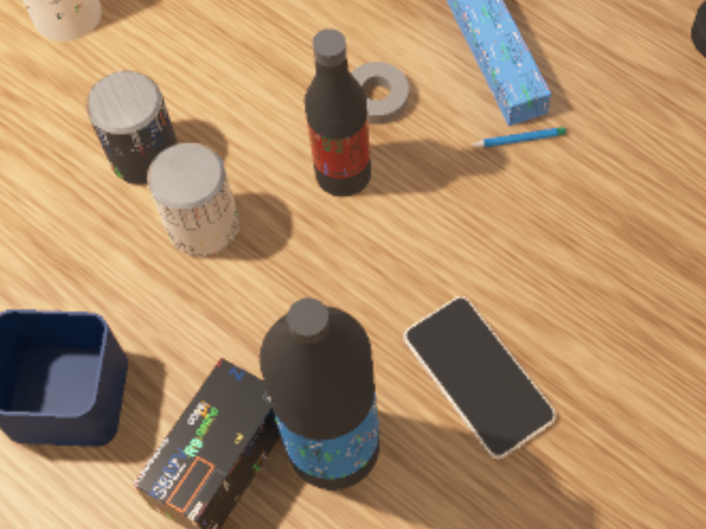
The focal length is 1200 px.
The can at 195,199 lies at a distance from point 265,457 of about 25.3 cm.
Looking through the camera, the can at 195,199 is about 115.6 cm away.
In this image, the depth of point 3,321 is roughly 114.6 cm.
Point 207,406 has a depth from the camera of 109.6 cm.
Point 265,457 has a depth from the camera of 115.2 cm.
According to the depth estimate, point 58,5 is 132.2 cm from the camera.
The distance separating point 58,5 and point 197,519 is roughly 59.3 cm.
